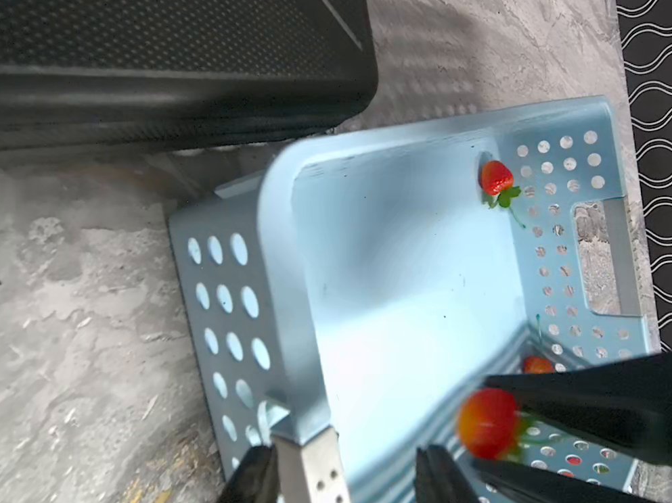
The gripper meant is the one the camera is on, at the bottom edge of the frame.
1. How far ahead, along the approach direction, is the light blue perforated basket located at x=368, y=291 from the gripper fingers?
approximately 13.8 centimetres
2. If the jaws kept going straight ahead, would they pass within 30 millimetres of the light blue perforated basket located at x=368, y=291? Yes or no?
no
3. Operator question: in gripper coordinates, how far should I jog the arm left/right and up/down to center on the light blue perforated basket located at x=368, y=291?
right by 0.8 centimetres, down by 5.1 centimetres
